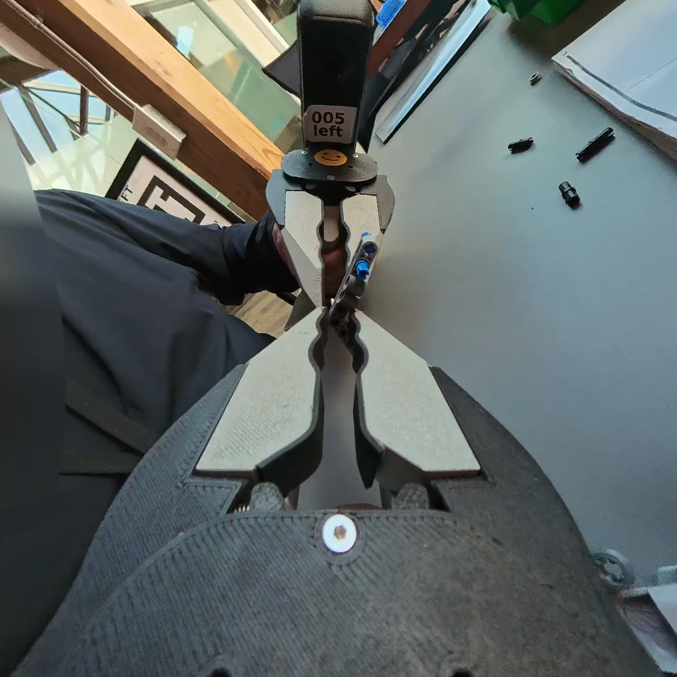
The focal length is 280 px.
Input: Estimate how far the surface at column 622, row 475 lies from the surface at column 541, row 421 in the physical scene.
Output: 27 mm
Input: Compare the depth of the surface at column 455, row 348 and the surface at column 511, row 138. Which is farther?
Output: the surface at column 511, row 138
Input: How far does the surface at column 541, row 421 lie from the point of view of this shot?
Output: 111 mm
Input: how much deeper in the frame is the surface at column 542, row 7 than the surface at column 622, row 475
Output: 154 mm
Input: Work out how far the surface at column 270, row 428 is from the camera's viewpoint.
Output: 73 mm
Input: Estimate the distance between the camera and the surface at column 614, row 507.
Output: 86 mm
